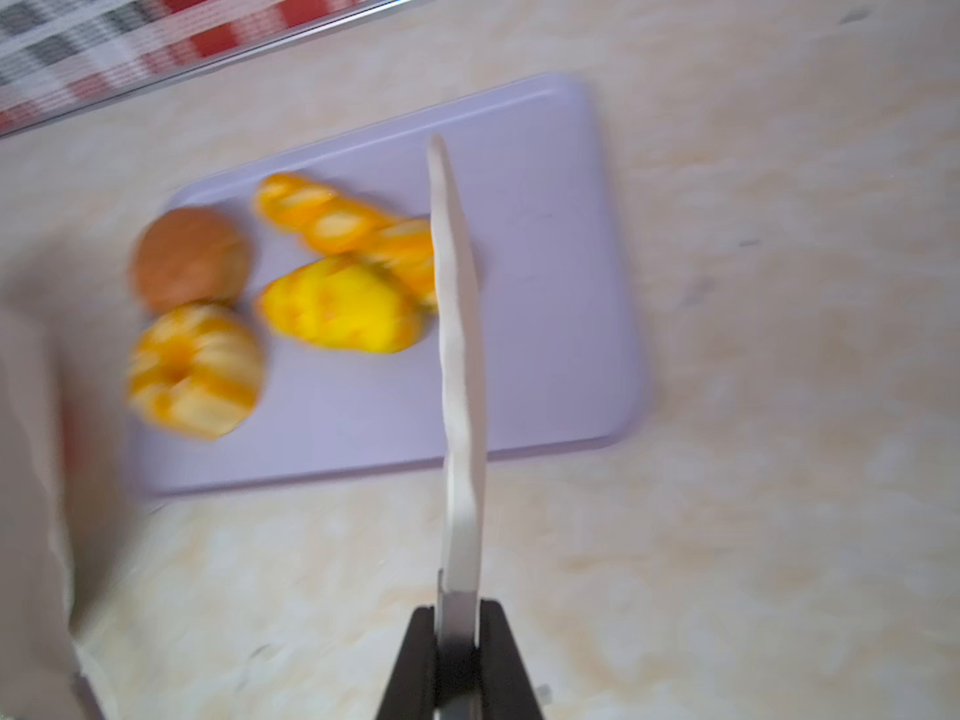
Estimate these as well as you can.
**Question:** The yellow loaf near [198, 373] gets reached by a sideways scan starting at the image centre if the scan goes which way, left or right?
**Answer:** Left

**Question:** If the picture were flipped upside down, would the round brown bun near [189, 264] be below the yellow loaf near [198, 373]?
**Answer:** Yes

**Question:** Does a band rising from the image's bottom edge touch the round brown bun near [189, 264] before it touches the yellow loaf near [198, 373]?
**Answer:** No

**Question:** If the round brown bun near [189, 264] gets towed away from the middle of the image, which side goes first, left or right?
**Answer:** Left

